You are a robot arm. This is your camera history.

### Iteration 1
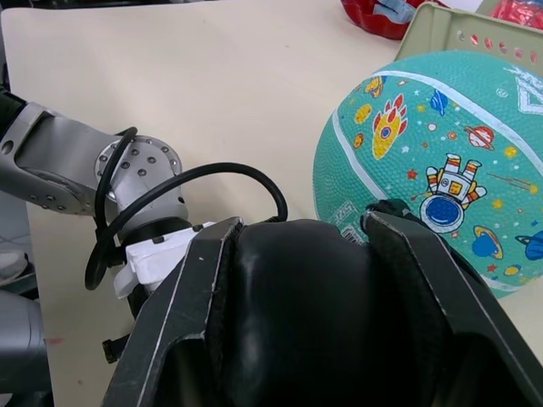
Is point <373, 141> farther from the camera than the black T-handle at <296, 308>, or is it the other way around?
point <373, 141>
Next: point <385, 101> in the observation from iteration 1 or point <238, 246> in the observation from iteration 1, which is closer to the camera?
point <238, 246> in the observation from iteration 1
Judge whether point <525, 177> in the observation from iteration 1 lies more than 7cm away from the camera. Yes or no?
yes

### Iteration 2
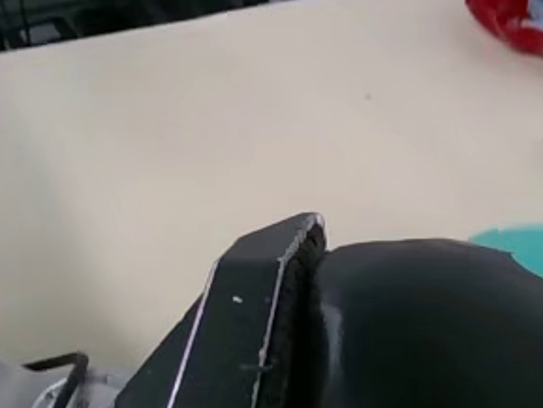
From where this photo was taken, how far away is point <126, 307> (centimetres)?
50.7cm
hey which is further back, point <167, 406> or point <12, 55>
point <12, 55>

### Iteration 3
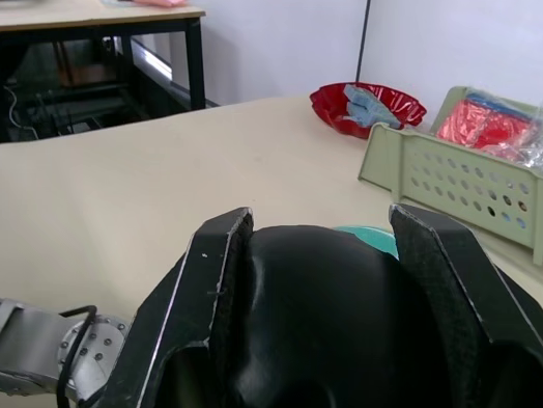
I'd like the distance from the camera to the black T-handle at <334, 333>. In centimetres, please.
6.5cm
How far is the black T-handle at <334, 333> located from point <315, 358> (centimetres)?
0.5cm
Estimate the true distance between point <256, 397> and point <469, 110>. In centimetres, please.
75.0cm

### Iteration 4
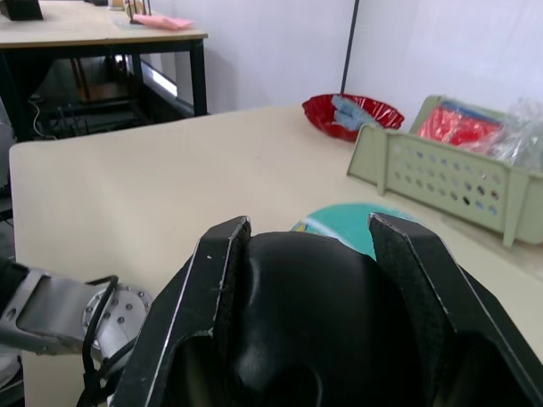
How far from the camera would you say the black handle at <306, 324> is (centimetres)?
6.4cm
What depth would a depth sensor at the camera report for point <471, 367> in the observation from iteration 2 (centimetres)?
6.9cm
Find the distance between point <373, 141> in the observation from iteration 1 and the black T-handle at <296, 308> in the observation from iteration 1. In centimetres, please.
15.5cm
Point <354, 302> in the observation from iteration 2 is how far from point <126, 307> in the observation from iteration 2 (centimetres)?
44.6cm
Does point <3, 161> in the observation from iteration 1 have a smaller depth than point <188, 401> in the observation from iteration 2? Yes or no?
no
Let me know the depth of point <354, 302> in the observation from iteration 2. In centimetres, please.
7.7cm
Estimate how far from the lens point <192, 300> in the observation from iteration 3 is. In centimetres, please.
6.2cm
